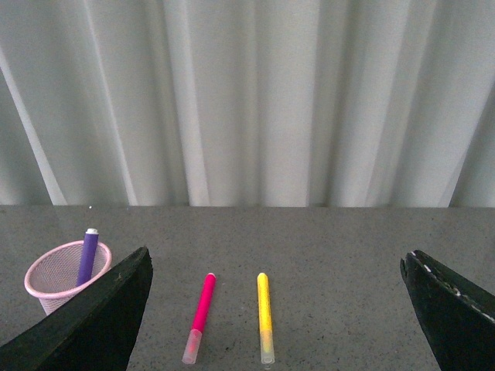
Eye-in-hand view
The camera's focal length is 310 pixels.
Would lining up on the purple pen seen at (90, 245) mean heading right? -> Nope.
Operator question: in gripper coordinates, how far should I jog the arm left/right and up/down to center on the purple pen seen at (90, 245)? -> 0.196 meters to the left, then 0.170 meters down.
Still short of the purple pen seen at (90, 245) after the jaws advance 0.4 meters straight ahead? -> Nope.
